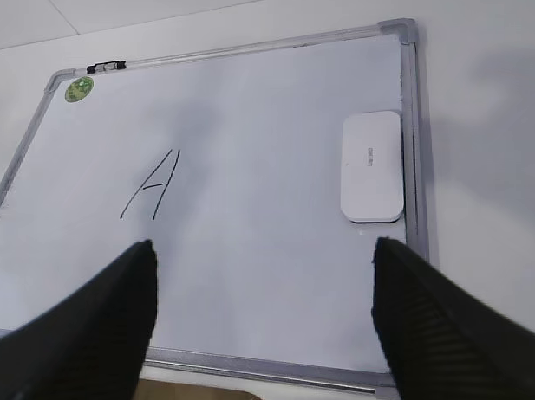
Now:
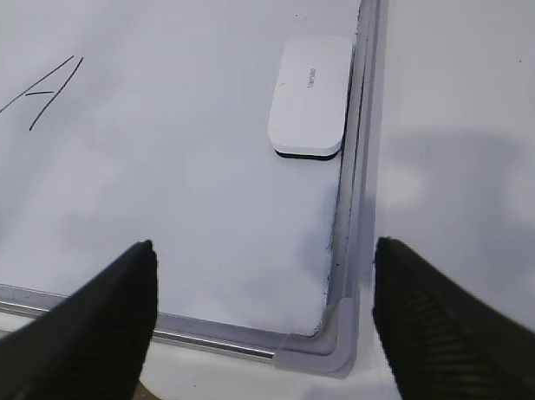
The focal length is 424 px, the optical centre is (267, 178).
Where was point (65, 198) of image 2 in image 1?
[194, 276]
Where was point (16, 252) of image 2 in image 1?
[169, 323]
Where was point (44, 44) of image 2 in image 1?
[146, 141]
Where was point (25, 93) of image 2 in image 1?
[142, 187]
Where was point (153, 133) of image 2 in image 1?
[248, 213]
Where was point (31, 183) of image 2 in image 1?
[166, 265]
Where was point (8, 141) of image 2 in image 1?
[140, 231]
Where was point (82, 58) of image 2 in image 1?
[179, 150]
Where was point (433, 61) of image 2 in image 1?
[472, 119]
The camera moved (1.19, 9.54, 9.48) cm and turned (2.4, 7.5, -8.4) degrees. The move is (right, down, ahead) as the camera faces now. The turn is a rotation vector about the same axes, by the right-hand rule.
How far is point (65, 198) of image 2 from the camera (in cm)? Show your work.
In image 1: (194, 276)
Lens distortion: small
With the camera's turn undone = (194, 276) rotated by (-2.4, -7.5, 8.4) degrees = (119, 282)
Disparity in y = 282 − 198 = 84 px
Pixels from centre = 282 − 178 = 104 px
Depth = (focal length × move down − pixels from centre × move ahead) ÷ disparity = (424 × 9.54 − 104 × 9.48) ÷ 84 = (4044.96 − 985.92) ÷ 84 = 3059.04 ÷ 84 = 36.4 cm
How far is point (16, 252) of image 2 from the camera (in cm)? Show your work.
In image 1: (169, 323)
Lens distortion: small
With the camera's turn undone = (169, 323) rotated by (-2.4, -7.5, 8.4) degrees = (83, 329)
Disparity in y = 329 − 252 = 77 px
Pixels from centre = 329 − 178 = 151 px
Depth = (focal length × move down − pixels from centre × move ahead) ÷ disparity = (424 × 9.54 − 151 × 9.48) ÷ 77 = (4044.96 − 1431.48) ÷ 77 = 2613.48 ÷ 77 = 33.9 cm
